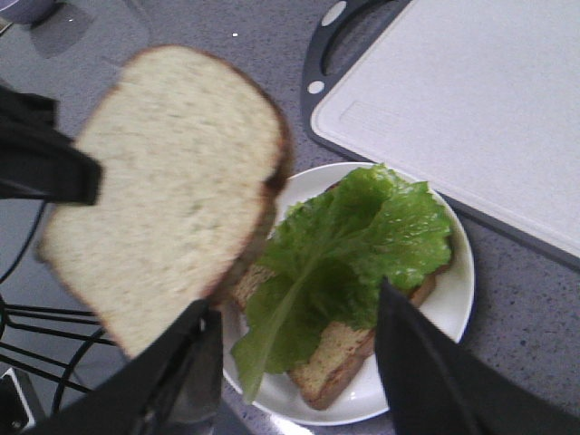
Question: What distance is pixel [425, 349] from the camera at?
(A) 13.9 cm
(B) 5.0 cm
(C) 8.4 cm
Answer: C

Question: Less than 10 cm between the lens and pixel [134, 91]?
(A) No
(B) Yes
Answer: A

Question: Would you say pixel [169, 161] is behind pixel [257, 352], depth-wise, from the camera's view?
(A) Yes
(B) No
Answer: B

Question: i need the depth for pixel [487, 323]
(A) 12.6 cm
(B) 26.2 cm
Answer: B

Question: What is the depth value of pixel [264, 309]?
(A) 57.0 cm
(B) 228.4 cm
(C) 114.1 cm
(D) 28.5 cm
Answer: D

